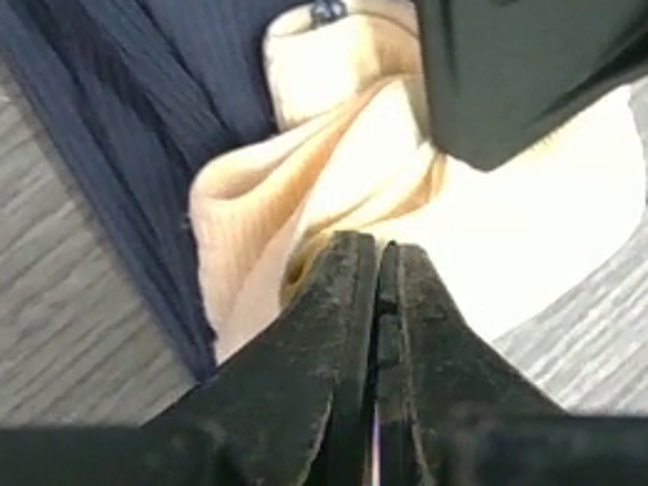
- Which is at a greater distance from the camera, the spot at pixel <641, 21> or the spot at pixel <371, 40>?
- the spot at pixel <371, 40>
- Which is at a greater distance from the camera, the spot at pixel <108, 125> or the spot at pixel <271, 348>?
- the spot at pixel <108, 125>
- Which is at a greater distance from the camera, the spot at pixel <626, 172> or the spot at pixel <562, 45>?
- the spot at pixel <626, 172>
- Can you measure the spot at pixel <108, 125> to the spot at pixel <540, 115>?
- 65 millimeters
